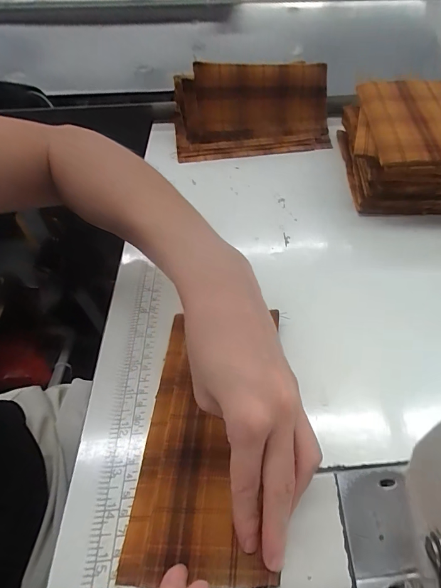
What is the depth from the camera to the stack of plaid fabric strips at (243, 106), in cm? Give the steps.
Opposite edges: (175, 113), (326, 105)
Physical span across the line of sight ~ 20.6 cm
Span in pixels = sqrt((326 - 175)**2 + (113 - 105)**2) = 151 px
Focal length ~ 350 px
Distance from the camera = focal length * physical span / span in pixels = 350 * 20.6 / 151 = 47.7 cm
